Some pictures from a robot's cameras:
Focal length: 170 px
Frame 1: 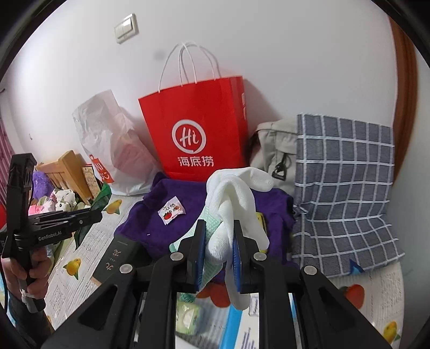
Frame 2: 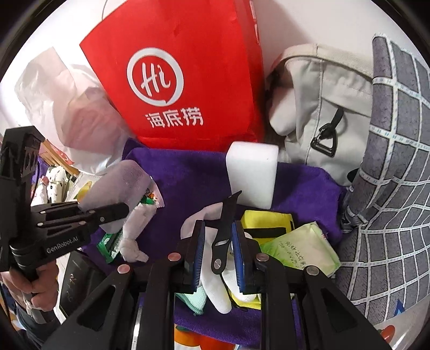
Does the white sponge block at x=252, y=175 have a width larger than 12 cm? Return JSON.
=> {"result": false}
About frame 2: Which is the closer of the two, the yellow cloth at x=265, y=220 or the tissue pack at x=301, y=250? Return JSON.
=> {"result": "tissue pack"}
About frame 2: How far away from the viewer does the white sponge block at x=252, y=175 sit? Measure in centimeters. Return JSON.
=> {"result_cm": 16}
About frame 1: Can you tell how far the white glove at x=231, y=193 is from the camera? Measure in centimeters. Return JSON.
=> {"result_cm": 13}
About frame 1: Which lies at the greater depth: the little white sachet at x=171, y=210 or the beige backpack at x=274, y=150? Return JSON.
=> {"result": "little white sachet"}
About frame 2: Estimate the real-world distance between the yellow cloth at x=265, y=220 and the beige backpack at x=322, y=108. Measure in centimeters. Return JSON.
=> {"result_cm": 14}
